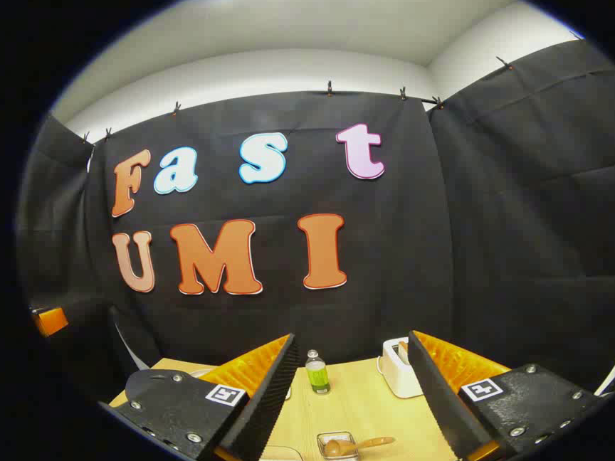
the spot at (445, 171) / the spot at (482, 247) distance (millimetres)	458
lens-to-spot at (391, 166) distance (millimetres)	918
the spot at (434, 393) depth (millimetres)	69
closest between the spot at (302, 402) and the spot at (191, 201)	spot at (302, 402)
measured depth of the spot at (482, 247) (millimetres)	718
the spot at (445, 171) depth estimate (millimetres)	926
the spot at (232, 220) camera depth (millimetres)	857
